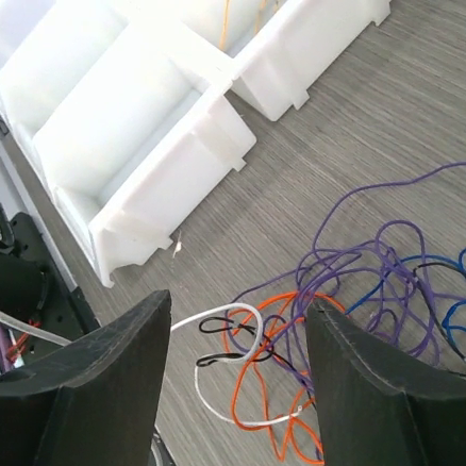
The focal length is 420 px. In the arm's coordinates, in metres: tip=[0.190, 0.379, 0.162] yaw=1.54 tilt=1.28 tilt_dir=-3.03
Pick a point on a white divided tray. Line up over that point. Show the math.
White divided tray: pixel (275, 45)
Going straight down, the gripper lands at: (335, 355)
Error right in the image: about -0.006 m
Error up in the image: about 0.192 m
Image right, in the arm's axes = (cos(yaw), sin(yaw)) = (cos(1.54), sin(1.54)) = (0.031, 1.000)
Image up, in the arm's axes = (-sin(yaw), cos(yaw)) = (-1.000, 0.031)
Move = error right * image right + error up * image up = -0.006 * (0.031, 1.000) + 0.192 * (-1.000, 0.031) = (-0.192, 0.000) m
New position = tip + move = (0.190, 0.379) + (-0.192, 0.000) = (-0.002, 0.379) m
Distance to move = sqrt((-0.192)^2 + 0.000^2) = 0.192 m
Already lined up (within 0.02 m)? 0.192 >= 0.02, so no
